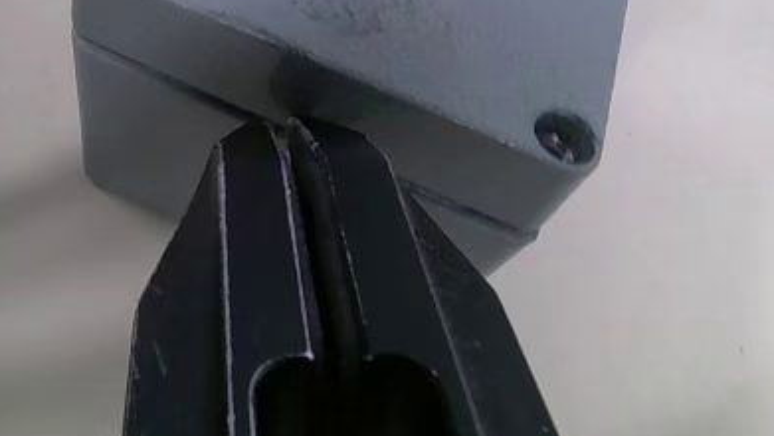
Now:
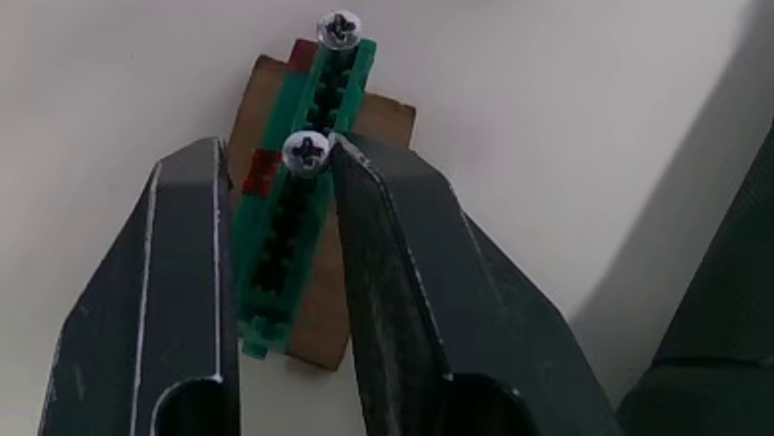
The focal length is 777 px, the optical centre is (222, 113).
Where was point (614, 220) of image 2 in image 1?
out of view
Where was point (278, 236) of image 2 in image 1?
moved
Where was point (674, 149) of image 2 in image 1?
out of view
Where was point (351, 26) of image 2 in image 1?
moved
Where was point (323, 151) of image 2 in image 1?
on the gripper
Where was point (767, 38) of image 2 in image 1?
out of view
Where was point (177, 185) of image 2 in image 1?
on the gripper
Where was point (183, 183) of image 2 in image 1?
on the gripper
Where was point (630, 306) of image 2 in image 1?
out of view
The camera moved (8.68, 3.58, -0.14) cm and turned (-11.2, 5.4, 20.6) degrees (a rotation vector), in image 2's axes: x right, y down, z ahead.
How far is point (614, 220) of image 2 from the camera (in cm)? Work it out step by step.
In image 1: out of view, so can't triangulate
Depth by eye ≈ 12.1 cm
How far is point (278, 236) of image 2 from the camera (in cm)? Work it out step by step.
In image 1: it moved, so can't triangulate
Depth by eye ≈ 11.3 cm
